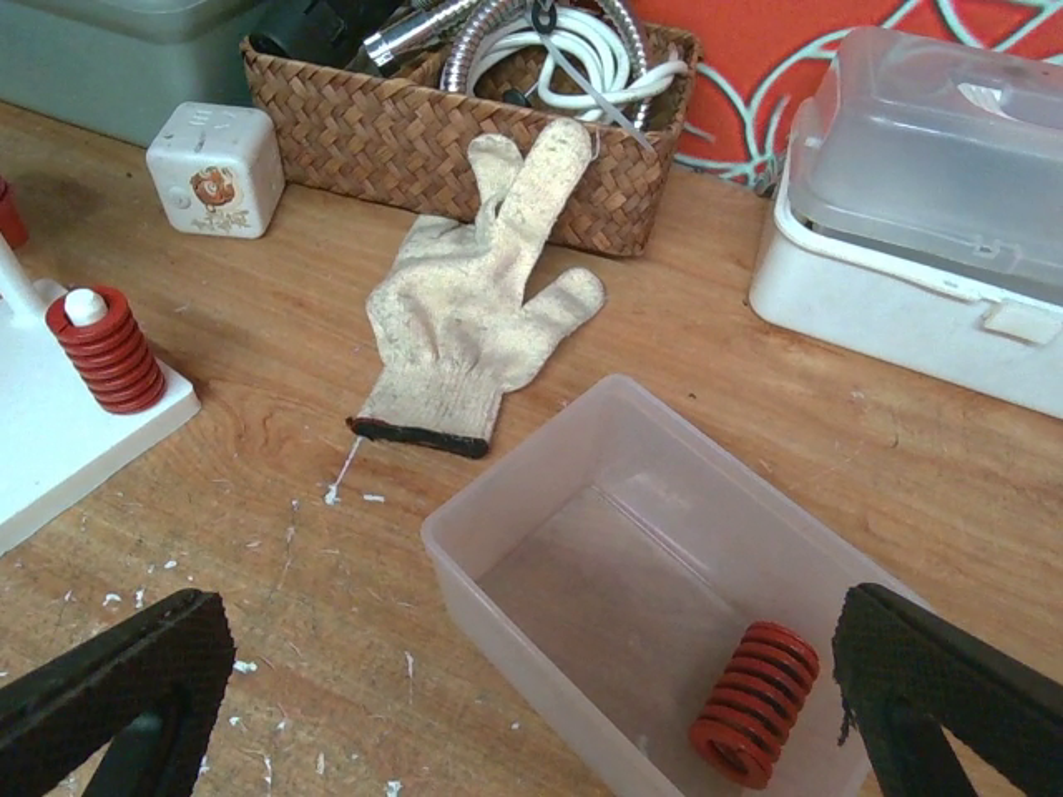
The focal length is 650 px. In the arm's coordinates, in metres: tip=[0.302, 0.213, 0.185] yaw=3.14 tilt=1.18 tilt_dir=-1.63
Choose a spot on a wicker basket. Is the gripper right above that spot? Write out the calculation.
Wicker basket: at (362, 136)
Going straight down, the gripper lands: below the image
Offset right in the image ≈ -0.091 m
Offset up in the image ≈ 0.332 m
Image right, in the arm's axes = (cos(yaw), sin(yaw)) = (cos(3.14), sin(3.14)) = (-1.000, 0.002)
Image up, in the arm's axes = (-sin(yaw), cos(yaw)) = (-0.002, -1.000)
Move = offset right · image right + offset up · image up = -0.091 · (-1.000, 0.002) + 0.332 · (-0.002, -1.000) = (0.090, -0.332) m
New position = tip + move = (0.302, 0.213) + (0.090, -0.332) = (0.392, -0.119) m
Distance to move = √(0.090² + (-0.332)²) = 0.344 m
Lined up (within 0.02 m)? 0.344 ≥ 0.02, so no
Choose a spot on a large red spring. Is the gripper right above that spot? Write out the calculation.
Large red spring: at (739, 731)
Going straight down, the gripper lands: below the image
Offset right in the image ≈ 0.090 m
Offset up in the image ≈ 0.020 m
Image right, in the arm's axes = (cos(yaw), sin(yaw)) = (cos(3.14), sin(3.14)) = (-1.000, 0.002)
Image up, in the arm's axes = (-sin(yaw), cos(yaw)) = (-0.002, -1.000)
Move = offset right · image right + offset up · image up = 0.090 · (-1.000, 0.002) + 0.020 · (-0.002, -1.000) = (-0.090, -0.020) m
New position = tip + move = (0.302, 0.213) + (-0.090, -0.020) = (0.212, 0.193) m
Distance to move = √((-0.090)² + (-0.020)²) = 0.092 m
Lined up (within 0.02 m)? 0.092 ≥ 0.02, so no
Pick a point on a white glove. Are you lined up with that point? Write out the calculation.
White glove: at (462, 341)
Going straight down, the gripper lands: below the image
Offset right in the image ≈ -0.020 m
Offset up in the image ≈ 0.211 m
Image right, in the arm's axes = (cos(yaw), sin(yaw)) = (cos(3.14), sin(3.14)) = (-1.000, 0.002)
Image up, in the arm's axes = (-sin(yaw), cos(yaw)) = (-0.002, -1.000)
Move = offset right · image right + offset up · image up = -0.020 · (-1.000, 0.002) + 0.211 · (-0.002, -1.000) = (0.020, -0.211) m
New position = tip + move = (0.302, 0.213) + (0.020, -0.211) = (0.322, 0.002) m
Distance to move = √(0.020² + (-0.211)²) = 0.212 m
Lined up (within 0.02 m)? 0.212 ≥ 0.02, so no
